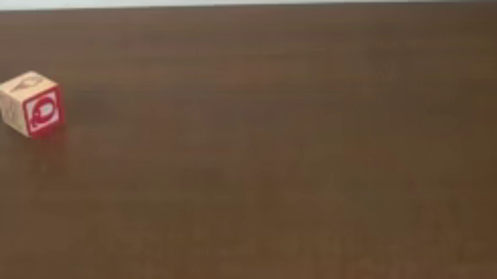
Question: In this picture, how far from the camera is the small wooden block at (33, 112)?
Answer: 17.2 in

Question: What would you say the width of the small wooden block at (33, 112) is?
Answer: 1.7 in

